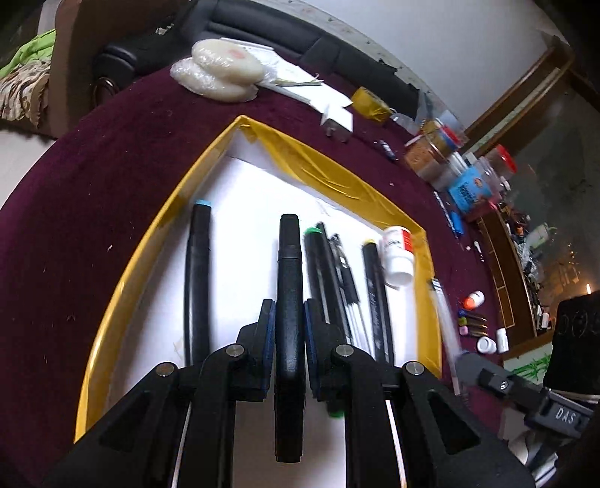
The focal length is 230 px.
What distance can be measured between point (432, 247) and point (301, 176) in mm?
257

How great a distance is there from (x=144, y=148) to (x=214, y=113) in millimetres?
97

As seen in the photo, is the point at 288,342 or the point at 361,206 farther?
the point at 361,206

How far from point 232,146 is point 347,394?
19.0cm

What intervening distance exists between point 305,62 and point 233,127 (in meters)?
1.298

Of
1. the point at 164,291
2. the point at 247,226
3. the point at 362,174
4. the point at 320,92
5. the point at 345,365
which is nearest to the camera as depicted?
the point at 345,365

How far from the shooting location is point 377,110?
44.6 cm

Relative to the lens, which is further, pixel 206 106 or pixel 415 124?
pixel 415 124

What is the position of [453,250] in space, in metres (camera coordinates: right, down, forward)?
(0.326, 0.007, 0.373)

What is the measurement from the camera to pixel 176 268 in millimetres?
127

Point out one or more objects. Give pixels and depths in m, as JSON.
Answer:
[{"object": "bagged white disc", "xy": [221, 71], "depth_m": 0.204}, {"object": "green cap", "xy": [313, 230], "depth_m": 0.181}, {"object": "red label", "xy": [407, 240], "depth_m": 0.210}, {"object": "yellow cap", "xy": [369, 241], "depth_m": 0.212}, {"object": "gold-rimmed tray", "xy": [330, 165], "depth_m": 0.193}, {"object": "gold tape roll", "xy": [369, 105], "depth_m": 0.444}]

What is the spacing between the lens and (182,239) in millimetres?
137

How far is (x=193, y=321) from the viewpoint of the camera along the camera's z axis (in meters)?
0.110

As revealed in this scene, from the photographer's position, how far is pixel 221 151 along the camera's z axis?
165 mm

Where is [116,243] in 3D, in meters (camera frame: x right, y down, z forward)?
(-0.106, -0.002, 0.113)

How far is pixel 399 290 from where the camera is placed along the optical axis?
0.219 m

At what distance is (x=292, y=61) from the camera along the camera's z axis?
452mm

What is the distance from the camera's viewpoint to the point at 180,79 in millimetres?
195
